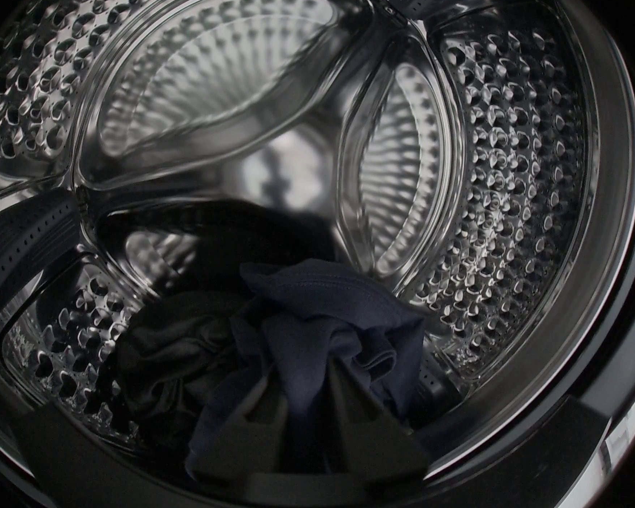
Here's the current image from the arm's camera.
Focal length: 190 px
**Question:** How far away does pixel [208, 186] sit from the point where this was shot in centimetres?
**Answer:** 14.1

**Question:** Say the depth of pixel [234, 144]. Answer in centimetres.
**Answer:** 12.8

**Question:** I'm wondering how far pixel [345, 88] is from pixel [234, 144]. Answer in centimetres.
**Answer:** 10.5

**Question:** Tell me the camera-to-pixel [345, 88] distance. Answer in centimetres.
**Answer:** 12.7

